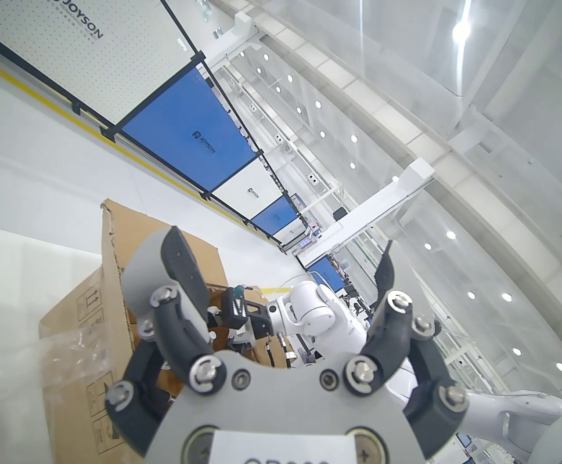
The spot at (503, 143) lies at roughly 15.8 feet from the camera.
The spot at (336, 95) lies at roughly 26.4 feet from the camera.
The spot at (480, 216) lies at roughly 18.2 feet from the camera.
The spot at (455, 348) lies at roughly 26.9 feet from the camera.
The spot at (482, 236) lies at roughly 20.3 feet from the camera.
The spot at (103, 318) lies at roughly 0.8 feet from the camera.
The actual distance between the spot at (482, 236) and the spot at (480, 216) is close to 3.6 feet.
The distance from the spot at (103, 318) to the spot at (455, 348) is 38.4 feet.
